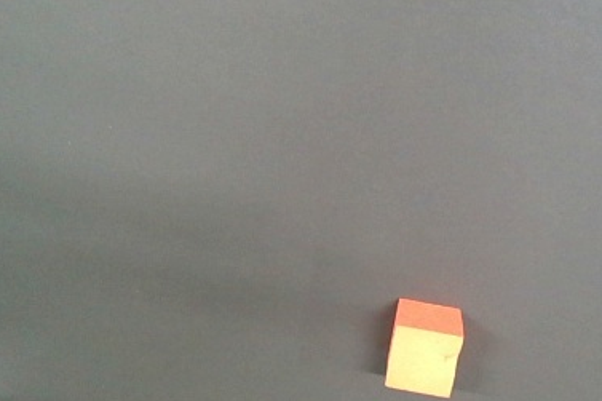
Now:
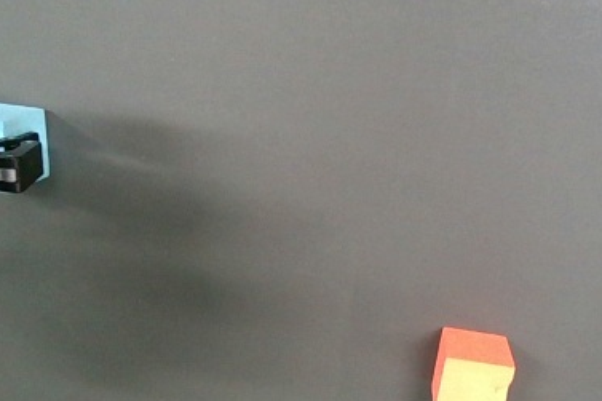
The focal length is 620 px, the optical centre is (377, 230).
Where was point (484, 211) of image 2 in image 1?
[439, 185]
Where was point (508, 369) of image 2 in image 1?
[458, 338]
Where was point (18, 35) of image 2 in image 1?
out of view
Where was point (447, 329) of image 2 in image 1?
[403, 301]
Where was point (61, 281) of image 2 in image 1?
[31, 246]
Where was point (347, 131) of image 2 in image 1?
[306, 104]
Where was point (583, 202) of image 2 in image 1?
[535, 177]
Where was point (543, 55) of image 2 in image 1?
[496, 31]
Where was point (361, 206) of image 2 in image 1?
[319, 178]
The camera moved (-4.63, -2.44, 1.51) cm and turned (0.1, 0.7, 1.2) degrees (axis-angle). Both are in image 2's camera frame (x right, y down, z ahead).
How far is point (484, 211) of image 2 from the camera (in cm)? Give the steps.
In image 1: (439, 185)
Lens distortion: small
With the camera's turn undone = (439, 185) rotated by (-0.1, -0.7, -1.2) degrees = (430, 185)
Disparity in x = 430 - 484 = -54 px
Pixels from centre = 430 - 377 = 53 px
Depth = (focal length * move right - pixels from centre * move ahead) / disparity = (620 * (-4.63) - 53 * 1.51) / (-54) = (-2870.6 - 80.03) / (-54) = -2950.63 / (-54) = 54.6 cm
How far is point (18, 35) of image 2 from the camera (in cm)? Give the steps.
In image 1: out of view, so can't triangulate
Depth by eye ≈ 52.6 cm
